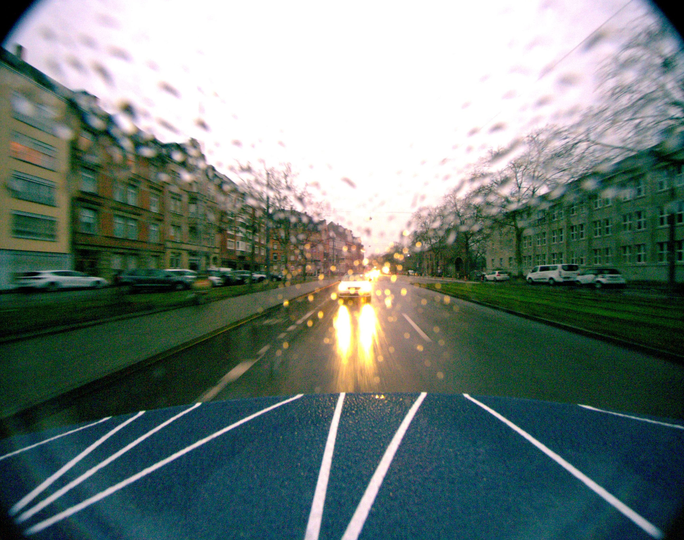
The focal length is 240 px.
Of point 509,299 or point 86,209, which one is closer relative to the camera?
point 509,299

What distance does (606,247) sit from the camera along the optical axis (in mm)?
28706

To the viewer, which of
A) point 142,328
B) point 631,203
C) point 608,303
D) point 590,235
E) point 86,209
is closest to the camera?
point 142,328

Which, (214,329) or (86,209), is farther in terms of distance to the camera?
(86,209)

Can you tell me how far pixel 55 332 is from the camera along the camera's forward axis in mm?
5208

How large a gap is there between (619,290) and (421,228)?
56317 mm

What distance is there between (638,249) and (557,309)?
98.2 ft

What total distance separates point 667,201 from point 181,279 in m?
35.6

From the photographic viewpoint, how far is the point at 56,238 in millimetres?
18770

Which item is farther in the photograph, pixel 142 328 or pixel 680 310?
pixel 680 310

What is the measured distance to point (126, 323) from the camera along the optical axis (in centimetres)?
665

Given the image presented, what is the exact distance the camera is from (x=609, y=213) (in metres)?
28.3

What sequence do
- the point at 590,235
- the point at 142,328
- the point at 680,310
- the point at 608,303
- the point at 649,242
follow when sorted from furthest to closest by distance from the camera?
1. the point at 590,235
2. the point at 649,242
3. the point at 608,303
4. the point at 680,310
5. the point at 142,328

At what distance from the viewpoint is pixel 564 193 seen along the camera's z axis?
1123 inches

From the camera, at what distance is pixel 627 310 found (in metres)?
8.05

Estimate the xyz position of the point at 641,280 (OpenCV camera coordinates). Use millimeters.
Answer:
(30503, 822, 24554)

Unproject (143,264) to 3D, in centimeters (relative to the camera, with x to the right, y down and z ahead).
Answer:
(-2183, -89, 2626)

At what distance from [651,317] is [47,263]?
3340cm

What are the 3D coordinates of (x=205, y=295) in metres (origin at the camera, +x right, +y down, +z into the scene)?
(-5.51, 0.92, 9.62)

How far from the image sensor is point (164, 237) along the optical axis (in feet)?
95.6

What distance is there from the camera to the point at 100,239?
21930 millimetres

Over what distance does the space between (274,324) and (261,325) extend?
0.37 metres

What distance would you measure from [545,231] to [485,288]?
30596mm
